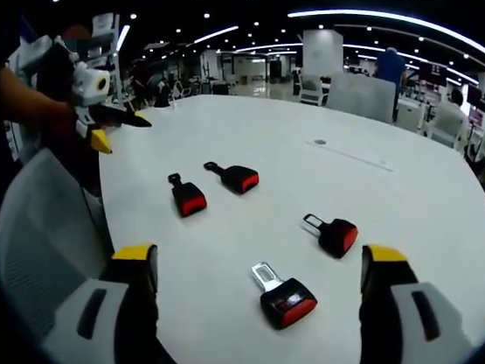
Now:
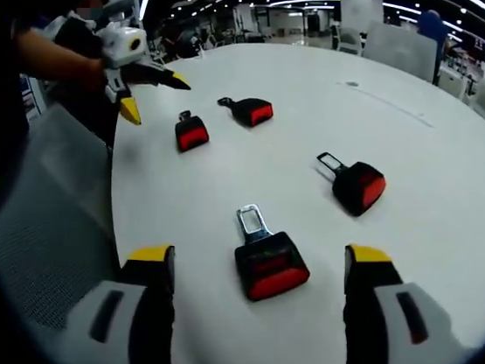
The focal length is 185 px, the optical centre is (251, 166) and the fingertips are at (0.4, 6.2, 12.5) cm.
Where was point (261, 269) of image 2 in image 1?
[285, 304]
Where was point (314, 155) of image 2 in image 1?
[300, 217]
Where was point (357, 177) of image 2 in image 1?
[337, 230]
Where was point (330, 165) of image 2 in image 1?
[314, 224]
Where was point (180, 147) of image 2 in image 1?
[181, 213]
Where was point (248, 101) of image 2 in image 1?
[236, 169]
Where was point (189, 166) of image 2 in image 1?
[194, 232]
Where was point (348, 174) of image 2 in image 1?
[329, 229]
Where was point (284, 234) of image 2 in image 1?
[293, 279]
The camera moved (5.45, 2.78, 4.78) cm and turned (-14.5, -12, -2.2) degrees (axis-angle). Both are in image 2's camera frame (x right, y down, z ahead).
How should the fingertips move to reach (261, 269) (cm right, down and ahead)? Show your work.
In image 1: (285, 304)
Lens distortion: too large to triangulate
Depth by eye ~ 11.6 cm
Right of the camera ~ 0.7 cm
Down from the camera ~ 7.2 cm
Offset = (right, down, depth) - fingertips = (0.7, 7.2, 11.6) - (0.4, 6.2, 12.5) = (0.3, 1.0, -0.9) cm
Between the fingers? maybe
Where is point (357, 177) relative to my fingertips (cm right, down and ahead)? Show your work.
In image 1: (337, 230)
Lens distortion: significant, but it mostly cancels in the depth
Corrected for the turn = (337, 230) rotated by (14.5, 12, 2.2) degrees = (381, 190)
Parallax in x = 381 - 357 = 24 px
Pixels from centre = 381 - 251 = 130 px
Depth = (focal length * move right - pixels from centre * move ahead) / parallax = (185 * 5.45 - 130 * 4.78) / 24 = (1008.25 - 621.4) / 24 = 386.85 / 24 = 16.1 cm
Right of the camera ~ 10.5 cm
Down from the camera ~ 1.1 cm
Offset = (right, down, depth) - fingertips = (10.5, 1.1, 16.1) - (0.4, 6.2, 12.5) = (10.1, -5.1, 3.6) cm
Between the fingers? no
